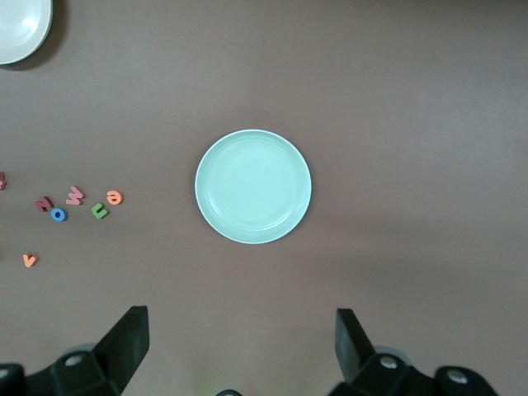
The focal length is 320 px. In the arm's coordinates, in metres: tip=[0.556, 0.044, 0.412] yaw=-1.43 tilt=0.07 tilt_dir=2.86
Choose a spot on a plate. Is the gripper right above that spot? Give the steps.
Plate: at (253, 181)
Where the gripper would land: (264, 191)
Error right in the picture: about -0.019 m
Error up in the picture: about 0.017 m
Picture right, in the arm's axes = (cos(yaw), sin(yaw)) = (cos(-1.43), sin(-1.43)) = (0.140, -0.990)
Picture up, in the arm's axes = (-sin(yaw), cos(yaw)) = (0.990, 0.140)
Move = error right * picture right + error up * picture up = -0.019 * (0.140, -0.990) + 0.017 * (0.990, 0.140) = (0.014, 0.021) m
New position = tip + move = (0.556, 0.044) + (0.014, 0.021) = (0.570, 0.065) m
Distance to move = sqrt(0.014^2 + 0.021^2) = 0.025 m
Lined up (within 0.02 m)? 0.025 >= 0.02, so no
